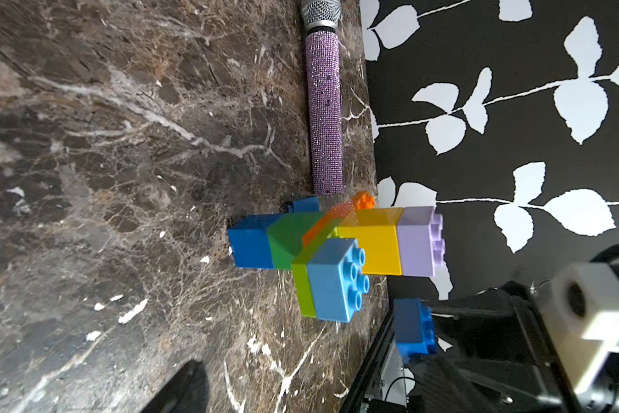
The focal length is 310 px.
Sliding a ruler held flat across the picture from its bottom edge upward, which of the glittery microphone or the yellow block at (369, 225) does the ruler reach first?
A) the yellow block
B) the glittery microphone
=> A)
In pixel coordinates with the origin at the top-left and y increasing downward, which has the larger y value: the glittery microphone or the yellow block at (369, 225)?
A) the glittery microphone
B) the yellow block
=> B)
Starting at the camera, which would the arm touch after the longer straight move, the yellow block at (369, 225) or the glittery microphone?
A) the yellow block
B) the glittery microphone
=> B)
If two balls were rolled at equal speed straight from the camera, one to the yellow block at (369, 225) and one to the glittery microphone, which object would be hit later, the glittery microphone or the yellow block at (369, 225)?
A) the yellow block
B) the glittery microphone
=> B)
